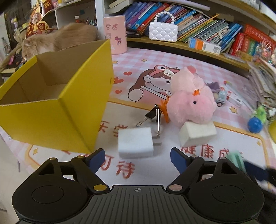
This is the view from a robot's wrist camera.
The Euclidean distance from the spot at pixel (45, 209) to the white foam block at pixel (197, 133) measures 7.5 inches.
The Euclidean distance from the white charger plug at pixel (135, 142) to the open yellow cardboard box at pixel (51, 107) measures 4.7 inches.
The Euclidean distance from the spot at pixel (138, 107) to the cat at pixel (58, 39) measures 18.6 inches.
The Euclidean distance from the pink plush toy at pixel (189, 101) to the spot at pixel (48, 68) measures 14.8 inches.
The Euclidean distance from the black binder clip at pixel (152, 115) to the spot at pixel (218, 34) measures 21.4 inches.
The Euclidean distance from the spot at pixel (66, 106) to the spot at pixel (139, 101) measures 7.1 inches.
